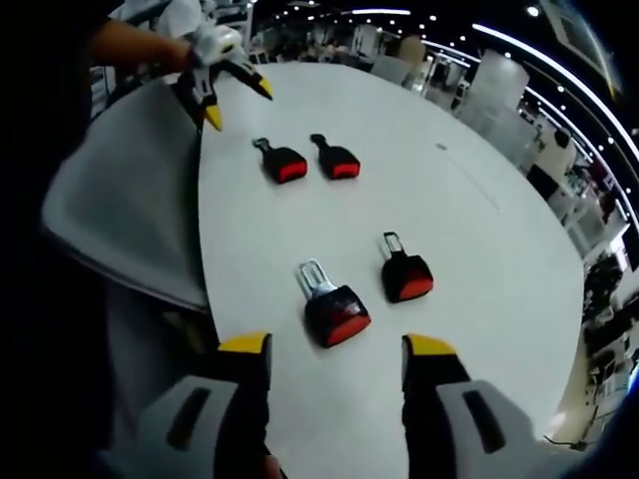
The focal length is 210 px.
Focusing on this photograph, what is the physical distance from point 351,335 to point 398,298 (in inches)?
2.51

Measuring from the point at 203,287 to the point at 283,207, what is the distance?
0.14 metres

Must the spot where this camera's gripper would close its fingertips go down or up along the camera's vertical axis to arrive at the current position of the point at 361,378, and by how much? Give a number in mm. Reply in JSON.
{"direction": "down", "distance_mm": 64}

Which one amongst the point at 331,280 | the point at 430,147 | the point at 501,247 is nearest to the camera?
the point at 331,280

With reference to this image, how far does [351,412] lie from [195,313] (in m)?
0.18

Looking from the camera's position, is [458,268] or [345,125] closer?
[458,268]

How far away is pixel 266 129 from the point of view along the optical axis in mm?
404

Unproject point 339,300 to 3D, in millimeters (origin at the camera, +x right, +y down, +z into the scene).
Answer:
(12, 51, 184)

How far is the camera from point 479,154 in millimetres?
578

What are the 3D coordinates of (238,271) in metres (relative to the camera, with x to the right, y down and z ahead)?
(-0.095, 0.030, 0.211)

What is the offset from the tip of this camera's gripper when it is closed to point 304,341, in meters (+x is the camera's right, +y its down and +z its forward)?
(-0.025, 0.030, 0.056)

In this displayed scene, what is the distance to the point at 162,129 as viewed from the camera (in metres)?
0.23

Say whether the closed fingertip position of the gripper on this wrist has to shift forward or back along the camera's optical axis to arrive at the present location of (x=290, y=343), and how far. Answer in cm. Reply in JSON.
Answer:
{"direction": "forward", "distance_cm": 5.3}

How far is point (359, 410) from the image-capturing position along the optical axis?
14.7 cm

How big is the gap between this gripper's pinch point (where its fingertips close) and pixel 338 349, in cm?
6.8

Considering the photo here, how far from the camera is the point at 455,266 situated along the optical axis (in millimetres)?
258

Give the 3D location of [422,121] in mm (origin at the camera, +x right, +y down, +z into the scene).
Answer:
(354, -452, 625)

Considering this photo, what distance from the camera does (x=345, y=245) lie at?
25.1 centimetres

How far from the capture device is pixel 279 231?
25.0 centimetres

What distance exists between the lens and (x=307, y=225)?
261 mm

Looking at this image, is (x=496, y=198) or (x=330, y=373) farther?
(x=496, y=198)

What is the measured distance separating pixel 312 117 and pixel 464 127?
2.823 feet

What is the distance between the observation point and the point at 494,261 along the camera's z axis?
27.7cm

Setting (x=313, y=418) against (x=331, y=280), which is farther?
(x=331, y=280)

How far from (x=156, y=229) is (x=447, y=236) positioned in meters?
0.39

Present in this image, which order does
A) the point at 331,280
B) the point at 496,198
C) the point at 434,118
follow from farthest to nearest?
the point at 434,118, the point at 496,198, the point at 331,280

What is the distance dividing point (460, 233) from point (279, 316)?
30.2 cm
